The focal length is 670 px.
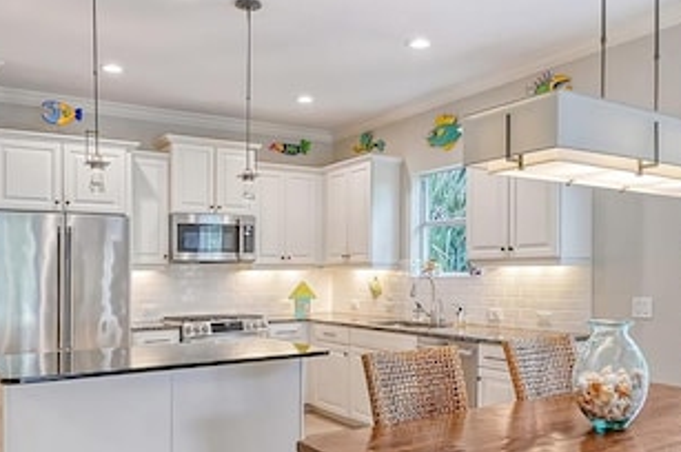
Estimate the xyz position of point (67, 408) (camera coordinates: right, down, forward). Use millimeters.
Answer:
(-1253, 847, 3084)

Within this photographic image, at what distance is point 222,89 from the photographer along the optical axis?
17.6 ft

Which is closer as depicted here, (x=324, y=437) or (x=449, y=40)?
(x=324, y=437)

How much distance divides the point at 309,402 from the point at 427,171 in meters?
2.32

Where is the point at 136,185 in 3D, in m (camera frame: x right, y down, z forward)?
(-1.68, -0.33, 5.61)

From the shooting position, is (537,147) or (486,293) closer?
(537,147)

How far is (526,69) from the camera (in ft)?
15.2

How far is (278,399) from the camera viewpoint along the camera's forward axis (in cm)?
370

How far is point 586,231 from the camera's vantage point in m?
4.15

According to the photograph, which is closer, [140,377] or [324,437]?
[324,437]

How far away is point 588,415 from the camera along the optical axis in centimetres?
216

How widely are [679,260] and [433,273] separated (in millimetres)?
2214

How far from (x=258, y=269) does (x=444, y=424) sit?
171 inches

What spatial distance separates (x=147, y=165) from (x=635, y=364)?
4.46 m

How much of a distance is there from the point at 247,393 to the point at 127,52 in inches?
94.6

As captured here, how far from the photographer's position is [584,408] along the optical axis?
85.1 inches

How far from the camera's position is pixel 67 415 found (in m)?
3.08

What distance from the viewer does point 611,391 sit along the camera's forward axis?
2.10 metres

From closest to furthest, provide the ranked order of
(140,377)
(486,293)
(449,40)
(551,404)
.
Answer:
1. (551,404)
2. (140,377)
3. (449,40)
4. (486,293)

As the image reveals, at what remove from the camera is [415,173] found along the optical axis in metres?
5.83

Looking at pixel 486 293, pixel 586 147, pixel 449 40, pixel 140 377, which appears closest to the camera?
pixel 586 147

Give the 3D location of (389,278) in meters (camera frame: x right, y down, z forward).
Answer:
(0.46, 0.49, 6.11)

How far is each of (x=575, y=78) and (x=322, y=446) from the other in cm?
322
